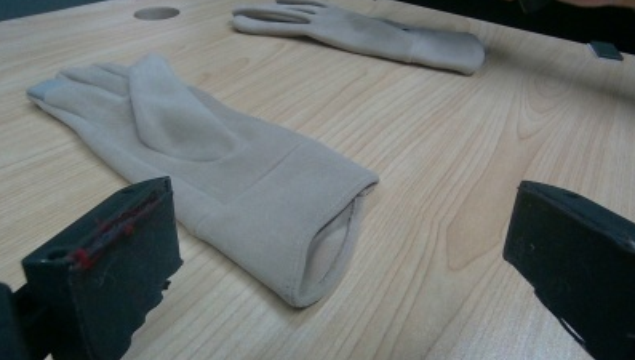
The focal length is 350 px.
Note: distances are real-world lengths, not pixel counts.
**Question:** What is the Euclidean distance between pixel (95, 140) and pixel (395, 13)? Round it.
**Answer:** around 37 centimeters

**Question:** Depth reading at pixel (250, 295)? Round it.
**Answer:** around 14 centimeters

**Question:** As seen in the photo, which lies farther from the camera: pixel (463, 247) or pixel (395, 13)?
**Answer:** pixel (395, 13)

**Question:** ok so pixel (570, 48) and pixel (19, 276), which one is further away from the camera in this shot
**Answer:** pixel (570, 48)

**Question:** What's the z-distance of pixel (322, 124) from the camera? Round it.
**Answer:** around 23 centimeters

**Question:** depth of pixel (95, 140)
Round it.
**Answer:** around 20 centimeters

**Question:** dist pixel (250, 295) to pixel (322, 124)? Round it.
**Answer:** around 13 centimeters

